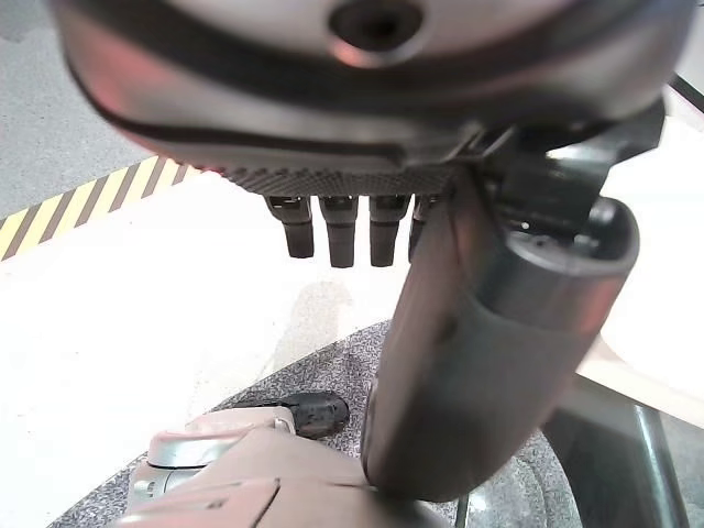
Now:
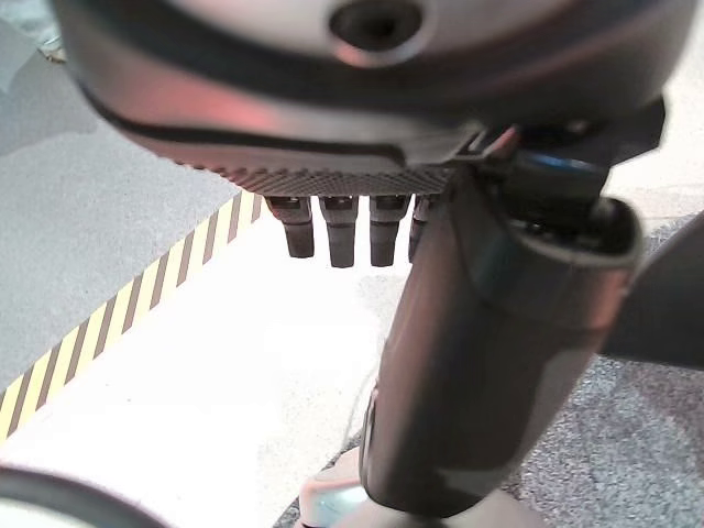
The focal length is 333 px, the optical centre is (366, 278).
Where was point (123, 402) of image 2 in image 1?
out of view
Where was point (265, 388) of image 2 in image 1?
[147, 343]
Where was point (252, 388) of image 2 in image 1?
[133, 340]
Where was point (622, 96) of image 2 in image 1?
on the gripper
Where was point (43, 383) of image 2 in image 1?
out of view
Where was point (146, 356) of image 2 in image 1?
[25, 288]
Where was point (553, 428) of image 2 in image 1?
hidden
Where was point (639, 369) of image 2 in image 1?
hidden
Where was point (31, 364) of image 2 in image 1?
out of view
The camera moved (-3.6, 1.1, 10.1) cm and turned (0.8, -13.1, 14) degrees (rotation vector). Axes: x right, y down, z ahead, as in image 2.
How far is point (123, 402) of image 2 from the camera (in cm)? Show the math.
Match in image 1: out of view, so can't triangulate
Depth ≈ 57.1 cm
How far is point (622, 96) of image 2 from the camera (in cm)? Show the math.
Match in image 1: it moves with the camera, so can't triangulate
Depth ≈ 4.9 cm
